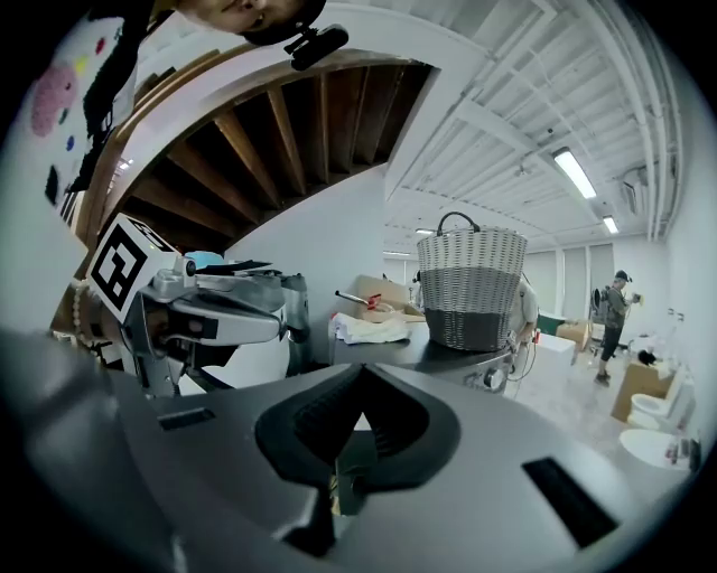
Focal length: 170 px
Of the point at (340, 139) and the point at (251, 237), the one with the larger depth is the point at (251, 237).
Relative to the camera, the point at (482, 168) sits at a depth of 1.70 m.
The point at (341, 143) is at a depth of 1.23 m.
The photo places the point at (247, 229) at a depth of 1.53 m.
